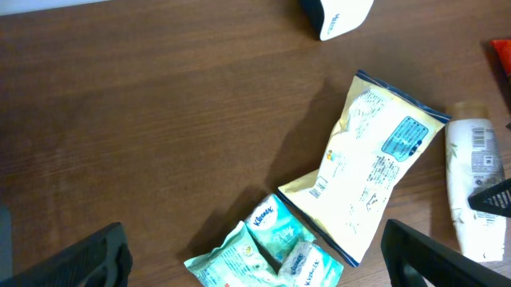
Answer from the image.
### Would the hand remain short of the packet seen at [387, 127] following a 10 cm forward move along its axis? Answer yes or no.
Yes.

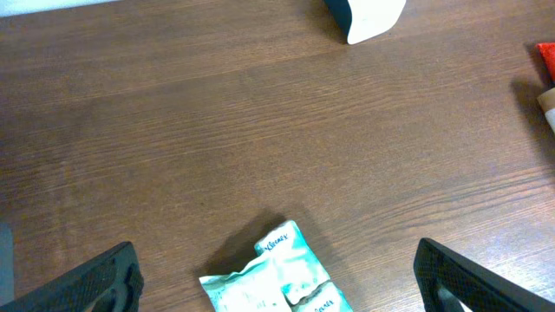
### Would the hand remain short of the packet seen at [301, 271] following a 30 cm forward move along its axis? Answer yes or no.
No.

